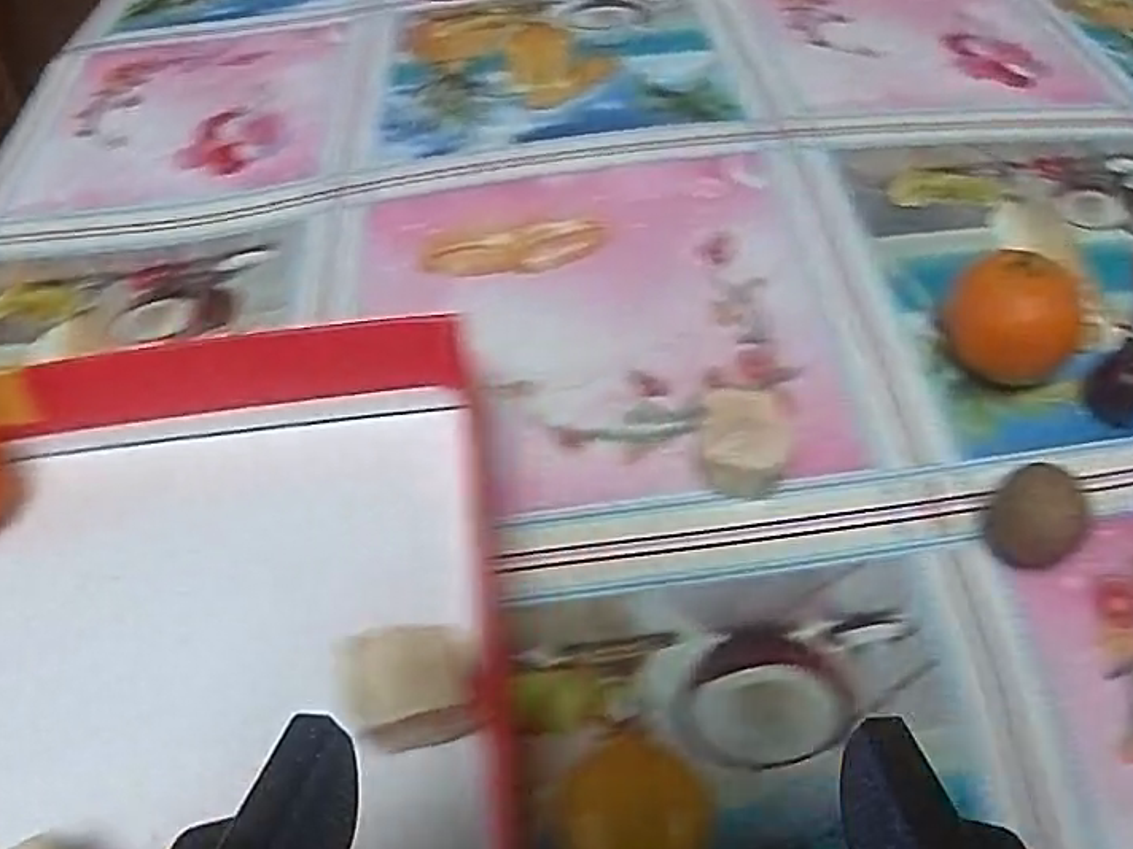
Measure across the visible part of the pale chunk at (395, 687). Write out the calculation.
Real size ≈ 2.4 cm
Edge pixels: (339, 687), (473, 687)
Size in the image = 473 - 339 = 134 px
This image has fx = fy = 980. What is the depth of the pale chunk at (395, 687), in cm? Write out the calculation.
Distance from the camera = focal length × real size / size in the image = 980 × 2.4 / 134 = 17.6 cm
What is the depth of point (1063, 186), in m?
0.285
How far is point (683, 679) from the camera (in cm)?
19.4
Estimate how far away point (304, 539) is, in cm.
21.3
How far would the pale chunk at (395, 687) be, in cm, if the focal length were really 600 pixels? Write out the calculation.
Distance from the camera = focal length × real size / size in the image = 600 × 2.4 / 134 = 10.7 cm
